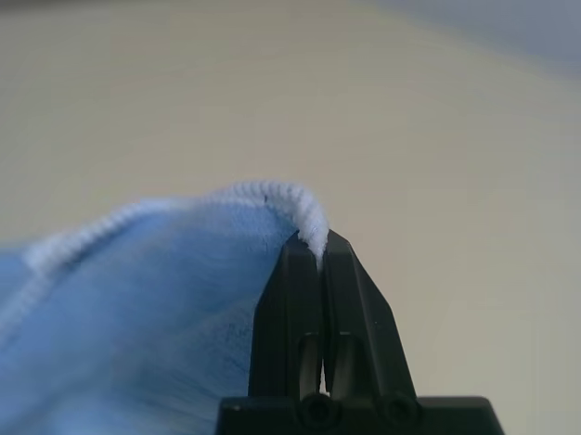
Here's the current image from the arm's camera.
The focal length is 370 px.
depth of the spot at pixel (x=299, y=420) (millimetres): 61
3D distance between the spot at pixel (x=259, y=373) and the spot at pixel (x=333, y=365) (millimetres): 21
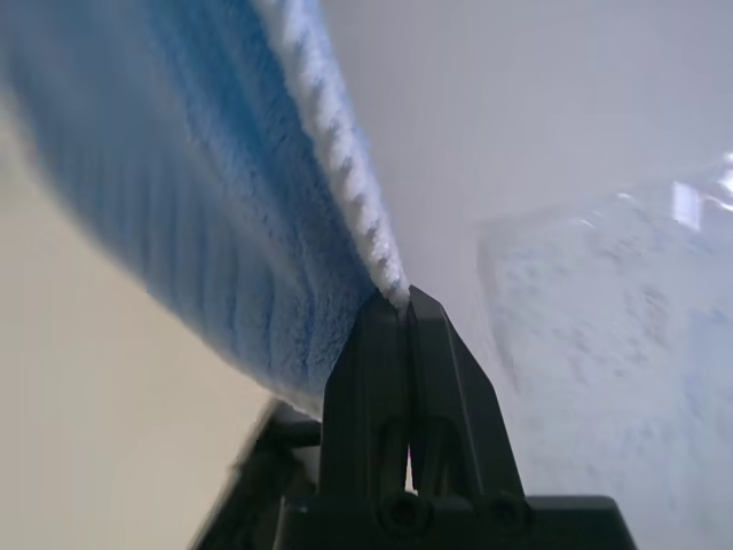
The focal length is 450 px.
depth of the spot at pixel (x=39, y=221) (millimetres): 280
